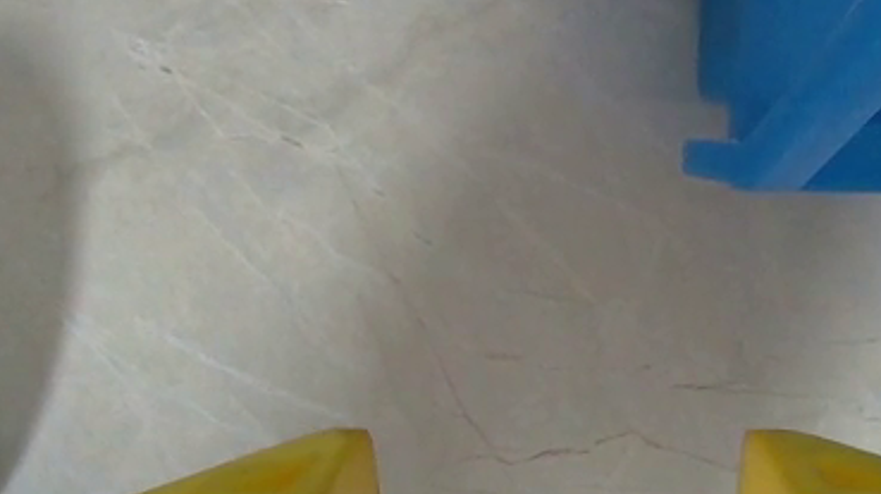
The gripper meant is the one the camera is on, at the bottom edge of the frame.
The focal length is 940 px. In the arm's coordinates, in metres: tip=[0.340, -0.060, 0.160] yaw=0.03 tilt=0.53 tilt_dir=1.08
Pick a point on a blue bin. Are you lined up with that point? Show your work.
Blue bin: pixel (829, 5)
Spot straight below the gripper: (392, 276)
Gap right in the image ~ 0.069 m
Gap up in the image ~ 0.057 m
Image right, in the arm's axes = (cos(yaw), sin(yaw)) = (cos(0.03), sin(0.03)) = (1.000, 0.030)
Image up, in the arm's axes = (-sin(yaw), cos(yaw)) = (-0.030, 1.000)
Move = gap right * image right + gap up * image up = 0.069 * (1.000, 0.030) + 0.057 * (-0.030, 1.000) = (0.067, 0.059) m
Goal = tip + move = (0.340, -0.060) + (0.067, 0.059) = (0.407, -0.001) m
Distance to move = sqrt(0.067**2 + 0.059**2) = 0.089 m
Lined up (within 0.02 m)? 0.089 >= 0.02, so no
